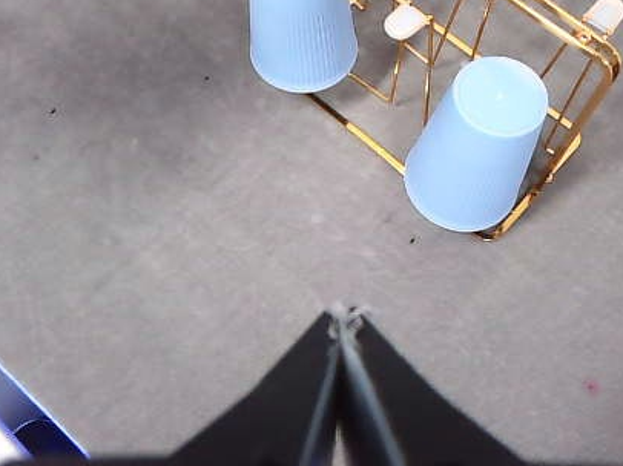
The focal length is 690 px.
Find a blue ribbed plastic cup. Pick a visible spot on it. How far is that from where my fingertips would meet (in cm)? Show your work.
Where the fingertips would meet: pixel (353, 359), depth ≈ 12.3 cm
Blue ribbed plastic cup: pixel (467, 161), depth ≈ 41.6 cm
Ahead = object depth - fingertip depth = 41.6 - 12.3 = 29.3 cm
Right of the fingertips ≈ 7.1 cm
Down from the fingertips ≈ -4.9 cm
Distance = sqrt(ahead^2 + right^2 + down^2) = sqrt(29.3^2 + 7.1^2 + (-4.9)^2) = 30.5 cm
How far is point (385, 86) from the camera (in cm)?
57.3
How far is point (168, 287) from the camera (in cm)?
49.4
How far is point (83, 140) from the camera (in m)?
0.538
